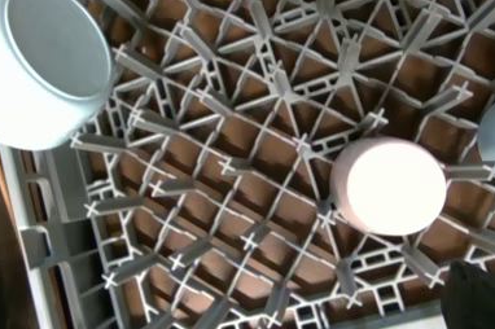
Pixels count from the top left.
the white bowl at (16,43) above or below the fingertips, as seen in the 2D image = above
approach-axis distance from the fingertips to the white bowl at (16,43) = 16.9 centimetres
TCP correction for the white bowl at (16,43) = left by 12.3 centimetres / up by 2.5 centimetres
